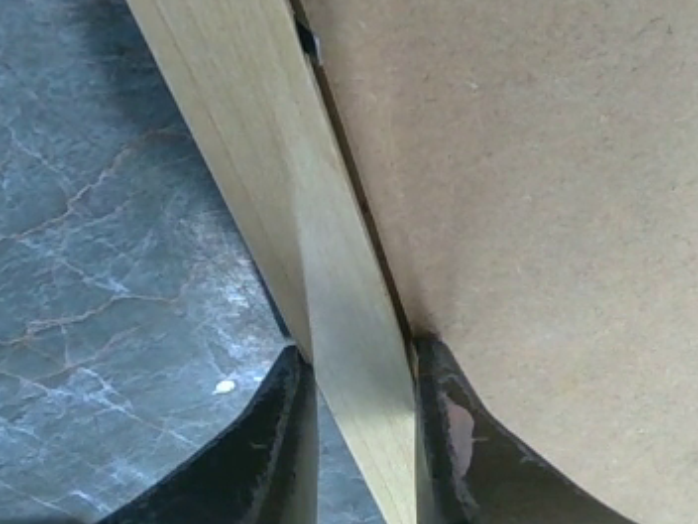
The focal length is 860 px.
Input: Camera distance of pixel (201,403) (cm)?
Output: 16.2cm
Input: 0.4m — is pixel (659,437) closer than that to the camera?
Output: yes
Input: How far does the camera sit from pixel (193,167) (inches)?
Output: 4.8in
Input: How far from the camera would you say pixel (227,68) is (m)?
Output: 0.104m
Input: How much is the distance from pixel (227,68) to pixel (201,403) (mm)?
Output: 78mm
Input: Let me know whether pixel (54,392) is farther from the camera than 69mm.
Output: yes
